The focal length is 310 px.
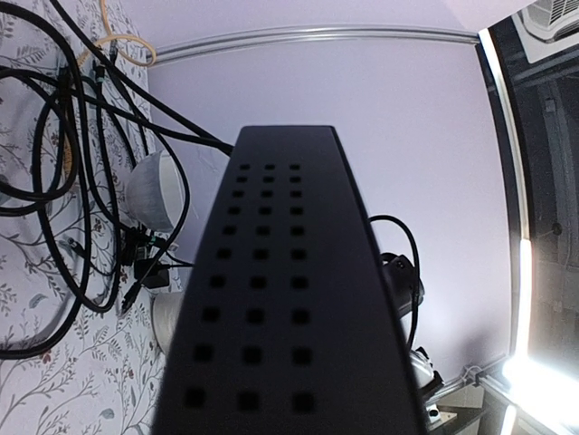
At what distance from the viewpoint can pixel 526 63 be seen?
4.837 ft

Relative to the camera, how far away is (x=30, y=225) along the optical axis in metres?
0.17

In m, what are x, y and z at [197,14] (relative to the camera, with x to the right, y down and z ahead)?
(-0.181, -0.404, 0.521)

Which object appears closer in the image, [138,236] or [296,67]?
[138,236]

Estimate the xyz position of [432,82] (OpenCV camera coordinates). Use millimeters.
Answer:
(402, -357, 732)

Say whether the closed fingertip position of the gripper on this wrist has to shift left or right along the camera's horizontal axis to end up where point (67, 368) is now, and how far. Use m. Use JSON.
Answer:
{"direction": "left", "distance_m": 0.169}

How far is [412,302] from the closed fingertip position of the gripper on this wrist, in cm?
26.2

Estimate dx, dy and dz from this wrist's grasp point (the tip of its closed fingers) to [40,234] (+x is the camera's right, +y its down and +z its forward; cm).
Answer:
(-19.0, -3.6, 9.2)

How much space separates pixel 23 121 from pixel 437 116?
33.64 inches

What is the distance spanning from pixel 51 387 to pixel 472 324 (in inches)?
38.92

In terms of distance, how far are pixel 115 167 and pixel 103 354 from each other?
239 millimetres

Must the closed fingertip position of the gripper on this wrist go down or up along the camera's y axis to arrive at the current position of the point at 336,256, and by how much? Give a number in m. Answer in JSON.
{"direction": "up", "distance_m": 0.044}

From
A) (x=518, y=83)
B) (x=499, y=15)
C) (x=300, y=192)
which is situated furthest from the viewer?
(x=518, y=83)

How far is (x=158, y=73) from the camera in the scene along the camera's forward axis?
2.101ft

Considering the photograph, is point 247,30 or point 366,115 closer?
point 247,30

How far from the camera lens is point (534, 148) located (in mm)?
1754

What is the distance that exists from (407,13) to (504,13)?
29.3 cm

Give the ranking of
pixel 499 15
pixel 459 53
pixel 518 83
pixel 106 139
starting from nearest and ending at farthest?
pixel 106 139
pixel 499 15
pixel 459 53
pixel 518 83

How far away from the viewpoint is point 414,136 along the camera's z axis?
73.0cm

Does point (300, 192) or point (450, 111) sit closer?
point (300, 192)

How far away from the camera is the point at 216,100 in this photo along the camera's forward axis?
2.168 feet

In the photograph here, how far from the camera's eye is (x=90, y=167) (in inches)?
10.85

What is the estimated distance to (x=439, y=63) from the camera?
2.401 feet

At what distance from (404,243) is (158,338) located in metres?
0.60

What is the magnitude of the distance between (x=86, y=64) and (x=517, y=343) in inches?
110.00

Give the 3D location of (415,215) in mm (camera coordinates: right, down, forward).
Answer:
(328, 5, 738)

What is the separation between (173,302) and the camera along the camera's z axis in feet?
1.33
